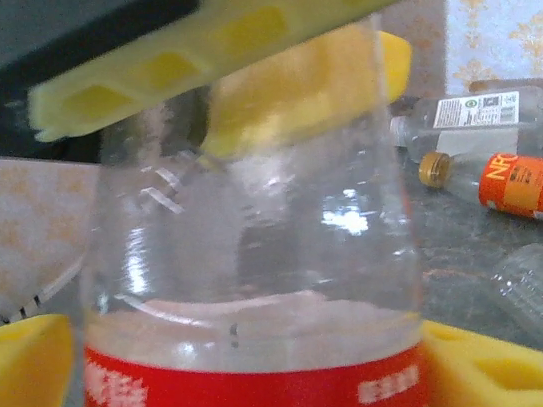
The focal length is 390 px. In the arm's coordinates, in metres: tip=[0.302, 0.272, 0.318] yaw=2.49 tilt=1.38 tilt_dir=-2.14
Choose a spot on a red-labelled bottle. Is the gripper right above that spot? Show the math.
Red-labelled bottle: at (254, 250)
Going straight down, the gripper lands at: (228, 333)
Offset right in the picture ≈ 0.018 m
Offset up in the picture ≈ -0.005 m, after correcting for the viewing angle (in raw pixels, the point is above the landing spot)
Picture right, in the arm's axes = (cos(yaw), sin(yaw)) = (cos(2.49), sin(2.49)) = (-0.795, 0.606)
Picture up, in the arm's axes = (-sin(yaw), cos(yaw)) = (-0.606, -0.795)
Move = offset right × picture right + offset up × picture up = 0.018 × (-0.795, 0.606) + (-0.005) × (-0.606, -0.795) = (-0.011, 0.015) m
Target = tip + move = (0.302, 0.272) + (-0.011, 0.015) = (0.291, 0.287) m
Length of the move = √((-0.011)² + 0.015²) = 0.019 m
Lined up (within 0.02 m)? 0.019 < 0.02, so yes
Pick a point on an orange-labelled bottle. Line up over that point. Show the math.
Orange-labelled bottle: at (508, 181)
Going straight down, the gripper lands at: (228, 333)
Offset right in the picture ≈ 0.191 m
Offset up in the picture ≈ 0.248 m
Picture right, in the arm's axes = (cos(yaw), sin(yaw)) = (cos(2.49), sin(2.49)) = (-0.795, 0.606)
Picture up, in the arm's axes = (-sin(yaw), cos(yaw)) = (-0.606, -0.795)
Move = offset right × picture right + offset up × picture up = 0.191 × (-0.795, 0.606) + 0.248 × (-0.606, -0.795) = (-0.302, -0.081) m
Target = tip + move = (0.302, 0.272) + (-0.302, -0.081) = (0.000, 0.191) m
Length of the move = √((-0.302)² + (-0.081)²) = 0.313 m
Lined up before moving (within 0.02 m)? 0.313 ≥ 0.02, so no
